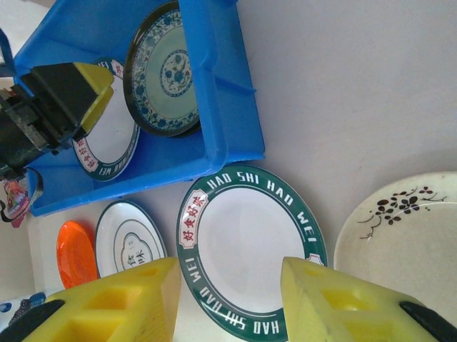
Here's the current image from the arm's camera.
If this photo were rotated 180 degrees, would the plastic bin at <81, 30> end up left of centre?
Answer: no
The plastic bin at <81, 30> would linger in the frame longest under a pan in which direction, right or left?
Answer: left
